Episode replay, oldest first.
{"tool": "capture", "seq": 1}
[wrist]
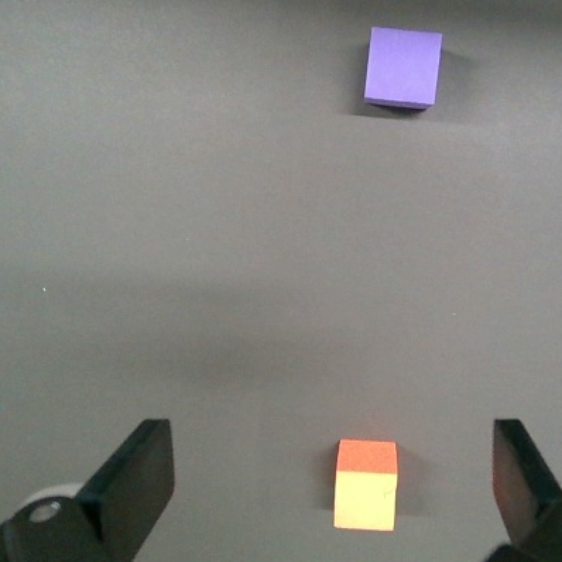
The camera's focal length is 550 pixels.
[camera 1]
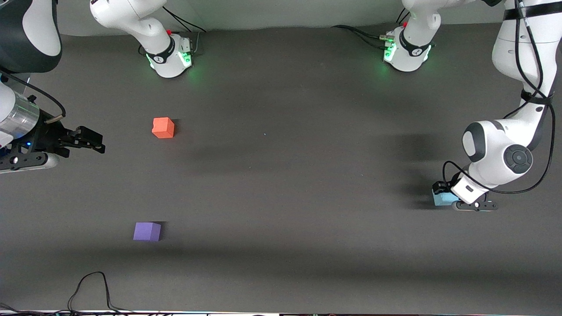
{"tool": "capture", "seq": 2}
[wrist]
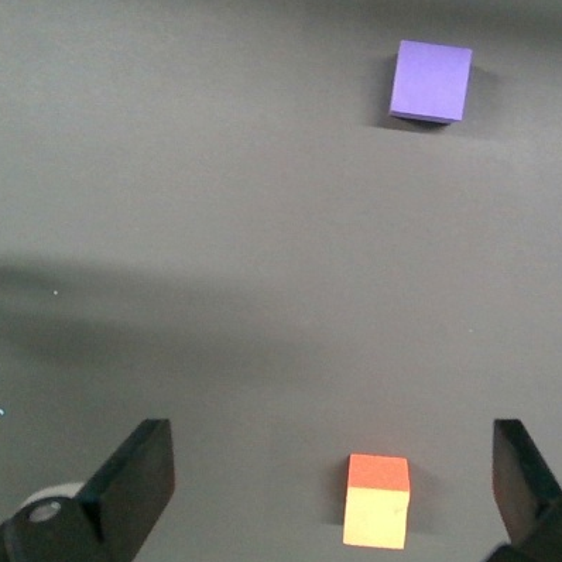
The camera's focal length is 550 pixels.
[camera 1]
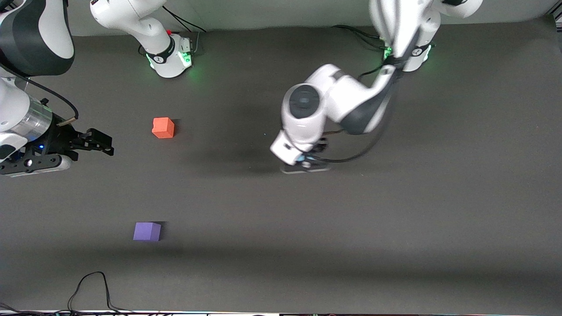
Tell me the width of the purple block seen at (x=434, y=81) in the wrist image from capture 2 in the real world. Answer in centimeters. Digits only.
6.4
